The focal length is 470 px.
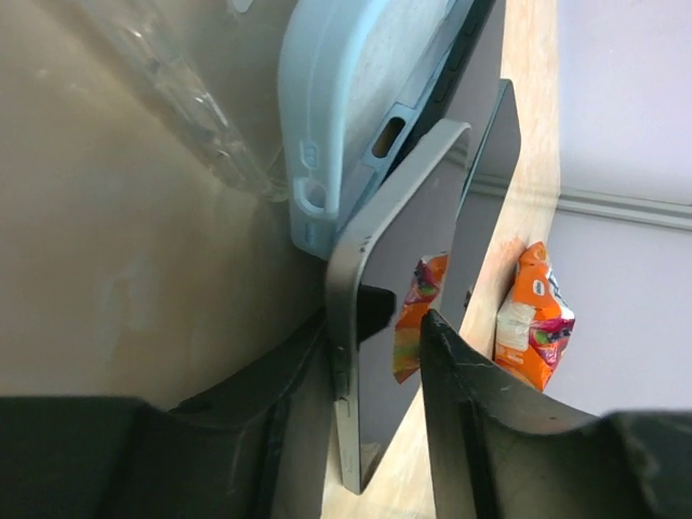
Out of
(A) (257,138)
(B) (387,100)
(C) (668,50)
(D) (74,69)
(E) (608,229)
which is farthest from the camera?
(E) (608,229)

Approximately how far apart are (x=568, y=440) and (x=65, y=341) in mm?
80

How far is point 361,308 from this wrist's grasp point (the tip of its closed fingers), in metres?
0.045

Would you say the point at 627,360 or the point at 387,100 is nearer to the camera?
the point at 387,100

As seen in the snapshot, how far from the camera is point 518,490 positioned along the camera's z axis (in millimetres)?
52

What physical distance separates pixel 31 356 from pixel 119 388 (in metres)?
0.019

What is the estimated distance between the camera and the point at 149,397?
0.328ft

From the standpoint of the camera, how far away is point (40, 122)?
2.82 inches

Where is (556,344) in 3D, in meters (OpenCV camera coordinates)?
(0.182, 0.073, 0.392)

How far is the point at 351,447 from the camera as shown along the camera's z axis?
154mm

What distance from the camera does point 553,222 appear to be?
0.680 metres

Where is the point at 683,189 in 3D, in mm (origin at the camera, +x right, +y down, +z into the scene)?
(415, -86, 544)

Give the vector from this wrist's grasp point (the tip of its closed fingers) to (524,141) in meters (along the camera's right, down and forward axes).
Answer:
(0.133, -0.113, 0.213)

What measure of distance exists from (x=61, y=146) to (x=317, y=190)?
0.044m

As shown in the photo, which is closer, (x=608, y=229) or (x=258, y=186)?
(x=258, y=186)

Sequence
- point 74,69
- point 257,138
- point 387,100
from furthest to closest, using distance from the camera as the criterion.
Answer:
point 387,100
point 257,138
point 74,69

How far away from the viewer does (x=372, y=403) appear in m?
0.145

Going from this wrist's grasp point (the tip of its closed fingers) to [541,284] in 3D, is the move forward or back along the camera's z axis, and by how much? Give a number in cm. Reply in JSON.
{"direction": "forward", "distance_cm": 24.6}

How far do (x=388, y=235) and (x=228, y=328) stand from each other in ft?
0.154

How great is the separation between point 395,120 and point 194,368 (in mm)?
94

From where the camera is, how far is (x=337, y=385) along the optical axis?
0.414ft

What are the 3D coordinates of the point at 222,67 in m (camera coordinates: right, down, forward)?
(-0.024, -0.038, 0.093)

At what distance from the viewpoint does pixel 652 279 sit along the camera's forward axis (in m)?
0.601

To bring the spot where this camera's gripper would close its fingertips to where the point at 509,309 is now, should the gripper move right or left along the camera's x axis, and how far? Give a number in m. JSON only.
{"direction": "right", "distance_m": 0.136}

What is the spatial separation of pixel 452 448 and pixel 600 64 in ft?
1.467

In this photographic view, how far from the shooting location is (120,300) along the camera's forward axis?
0.294 ft
